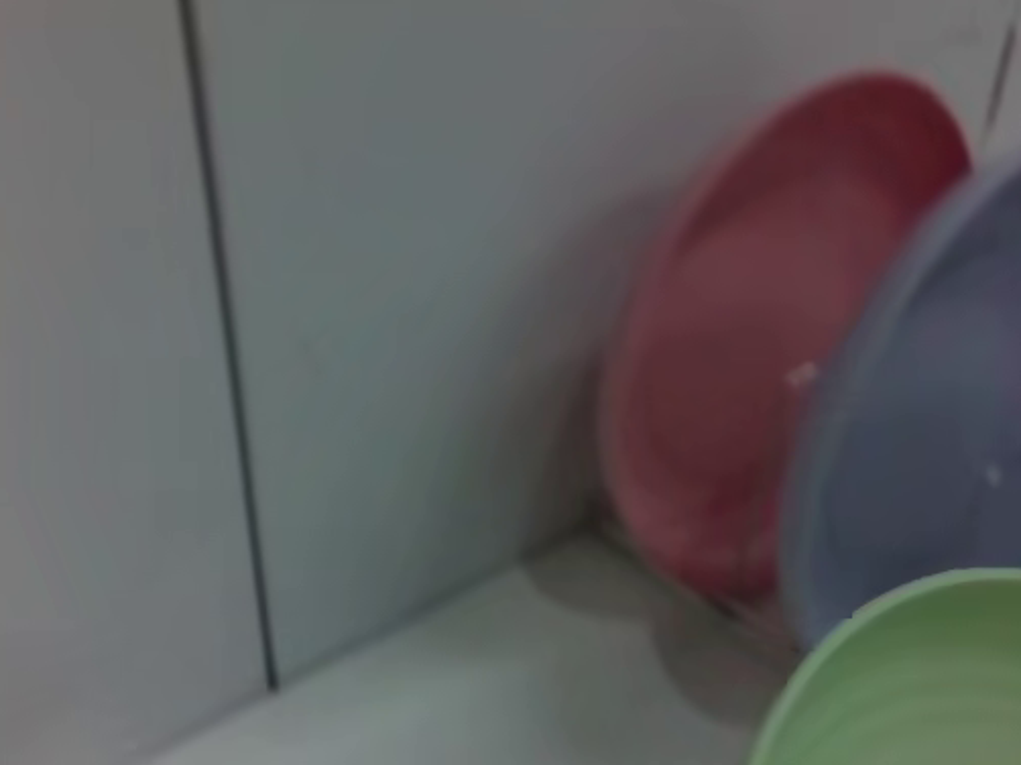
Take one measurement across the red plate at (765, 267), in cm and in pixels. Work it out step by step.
True size: about 17.7 cm
Edges: (649, 553), (874, 74)
Apparent size = sqrt((874 - 649)^2 + (553 - 74)^2) = 529 px
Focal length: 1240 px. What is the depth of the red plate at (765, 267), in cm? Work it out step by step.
Depth = focal length * true size / apparent size = 1240 * 17.7 / 529 = 41.5 cm
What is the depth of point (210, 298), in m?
0.364
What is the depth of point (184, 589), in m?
0.410
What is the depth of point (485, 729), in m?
0.441
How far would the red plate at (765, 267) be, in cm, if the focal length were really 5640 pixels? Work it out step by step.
Depth = focal length * true size / apparent size = 5640 * 17.7 / 529 = 188.7 cm
